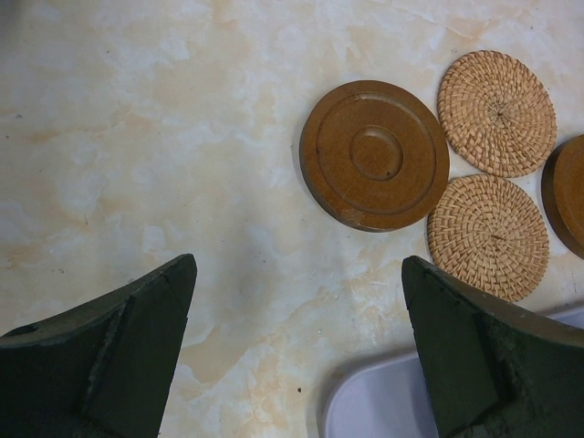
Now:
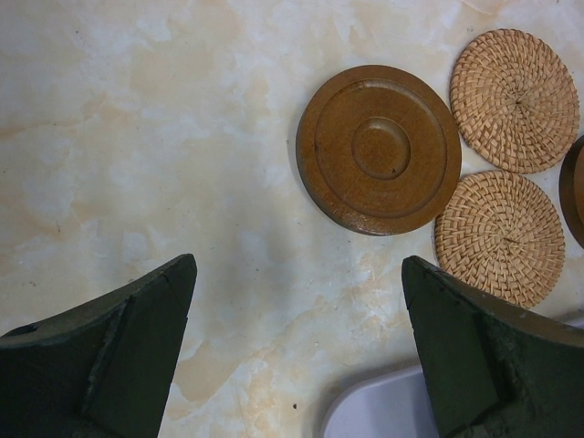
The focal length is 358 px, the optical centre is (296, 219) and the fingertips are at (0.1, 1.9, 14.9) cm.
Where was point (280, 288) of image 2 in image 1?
[285, 279]
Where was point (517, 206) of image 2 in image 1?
[503, 206]
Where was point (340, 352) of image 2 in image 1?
[342, 339]
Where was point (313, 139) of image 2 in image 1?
[315, 144]
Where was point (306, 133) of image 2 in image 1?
[309, 139]
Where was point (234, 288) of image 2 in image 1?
[243, 278]
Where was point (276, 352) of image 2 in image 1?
[281, 338]
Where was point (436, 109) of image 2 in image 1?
[425, 119]
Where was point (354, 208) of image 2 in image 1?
[352, 205]
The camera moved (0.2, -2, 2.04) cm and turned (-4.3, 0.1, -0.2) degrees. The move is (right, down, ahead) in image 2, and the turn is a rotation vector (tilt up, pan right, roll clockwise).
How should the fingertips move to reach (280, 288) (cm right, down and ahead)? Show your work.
In image 1: (285, 279)
Lens distortion: small
Corrected for the turn = (285, 279) rotated by (4.3, -0.1, 0.2) degrees = (284, 252)
Disparity in y = 252 - 288 = -36 px
Pixels from centre = 252 - 219 = 33 px
Depth = (focal length * move down - pixels from centre * move ahead) / disparity = (358 * (-2) - 33 * 2.04) / (-36) = (-716 - 67.32) / (-36) = -783.32 / (-36) = 21.8 cm
Right of the camera = (x - centre x) * depth / focal length = (280 - 296) * 21.8 / 358 = -1.0 cm
Down from the camera = (y - centre y) * depth / focal length = (288 - 219) * 21.8 / 358 = 4.2 cm
From the fingertips = (right, down, depth) - fingertips = (-1.0, 4.2, 21.8) - (0.1, 1.9, 14.9) = (-1.1, 2.3, 6.9) cm
Between the fingers? no
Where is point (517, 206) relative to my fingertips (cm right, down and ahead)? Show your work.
In image 1: (503, 206)
Lens distortion: small
Corrected for the turn = (503, 206) rotated by (4.3, -0.1, 0.2) degrees = (503, 180)
Disparity in y = 180 - 206 = -26 px
Pixels from centre = 180 - 219 = -39 px
Depth = (focal length * move down - pixels from centre * move ahead) / disparity = (358 * (-2) - (-39) * 2.04) / (-26) = (-716 - (-79.56)) / (-26) = -636.44 / (-26) = 24.5 cm
Right of the camera ≈ 15.3 cm
Down from the camera ≈ -0.9 cm
From the fingertips = (right, down, depth) - fingertips = (15.3, -0.9, 24.5) - (0.1, 1.9, 14.9) = (15.2, -2.8, 9.6) cm
Between the fingers? no
